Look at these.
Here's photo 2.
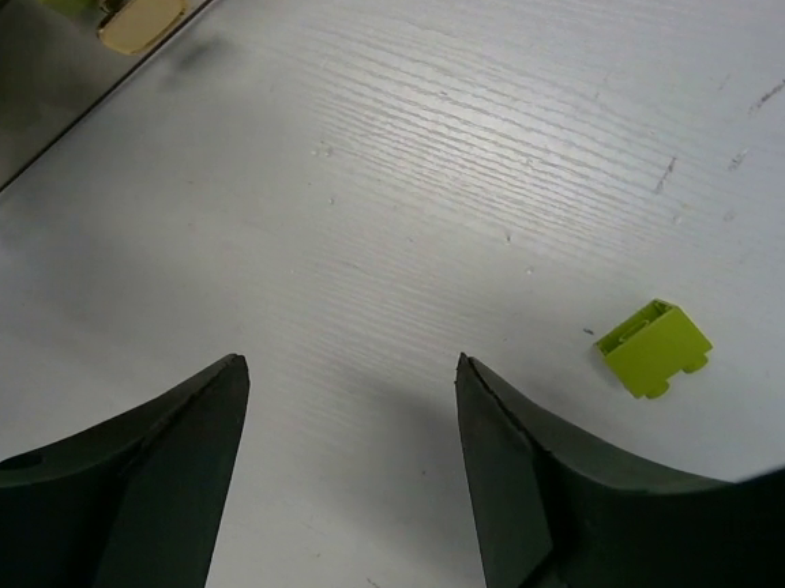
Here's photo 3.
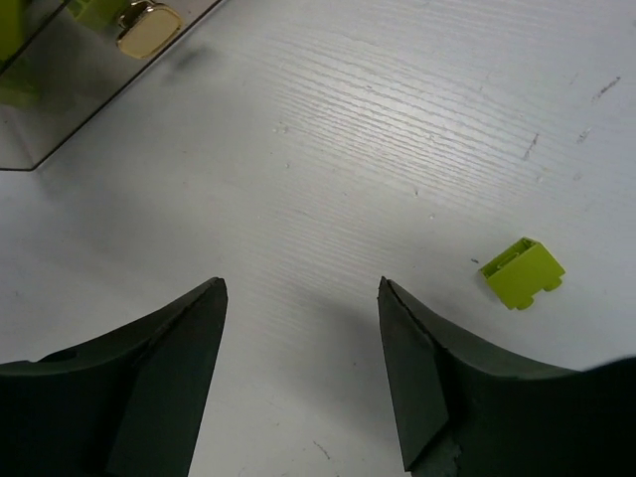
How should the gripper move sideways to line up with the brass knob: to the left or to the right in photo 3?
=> Left
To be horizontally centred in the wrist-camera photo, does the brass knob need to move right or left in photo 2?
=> Right
